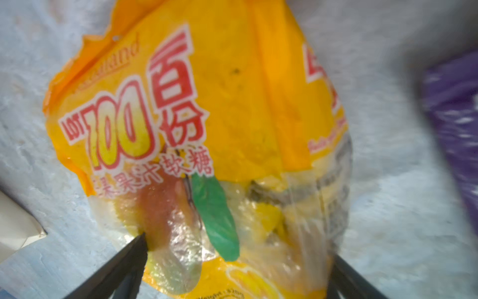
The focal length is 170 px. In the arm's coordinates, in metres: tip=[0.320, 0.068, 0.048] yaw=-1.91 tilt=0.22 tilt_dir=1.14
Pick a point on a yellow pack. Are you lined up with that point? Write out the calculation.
Yellow pack: pixel (147, 95)
Going straight down, the gripper lands at: (240, 198)
Gap right in the image ~ -0.032 m
Gap up in the image ~ 0.076 m
Image right, in the arm's axes = (cos(yaw), sin(yaw)) = (cos(-1.91), sin(-1.91)) = (-0.333, -0.943)
Image up, in the arm's axes = (-sin(yaw), cos(yaw)) = (0.943, -0.333)
Move = gap right * image right + gap up * image up = -0.032 * (-0.333, -0.943) + 0.076 * (0.943, -0.333) = (0.082, 0.005) m
New position = tip + move = (0.320, 0.068) + (0.082, 0.005) = (0.402, 0.073) m
Distance to move = sqrt(0.082**2 + 0.005**2) = 0.082 m
Lined up (within 0.02 m)? 0.082 >= 0.02, so no
